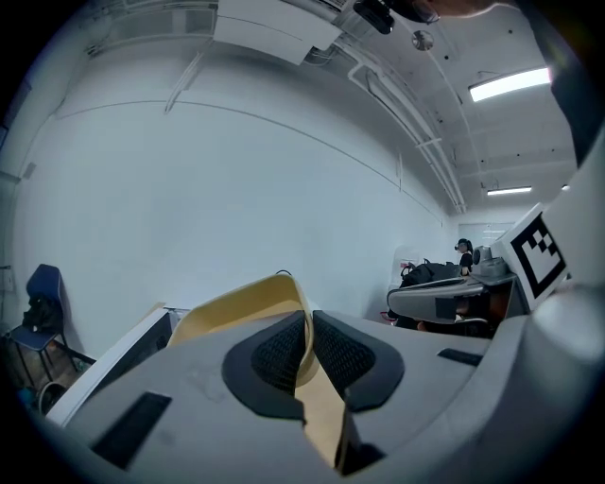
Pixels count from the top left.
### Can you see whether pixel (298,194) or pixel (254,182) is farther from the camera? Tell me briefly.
Pixel (298,194) is the more distant one.

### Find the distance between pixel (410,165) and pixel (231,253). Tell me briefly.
Straight line: 2.861 m.

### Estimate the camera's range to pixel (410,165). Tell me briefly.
Looks like 1.927 m.

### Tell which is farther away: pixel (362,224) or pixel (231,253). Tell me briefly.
Farther: pixel (362,224)

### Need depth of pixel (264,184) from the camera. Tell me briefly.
Around 0.876 m.

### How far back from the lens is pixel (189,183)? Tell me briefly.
Estimated at 0.658 m.

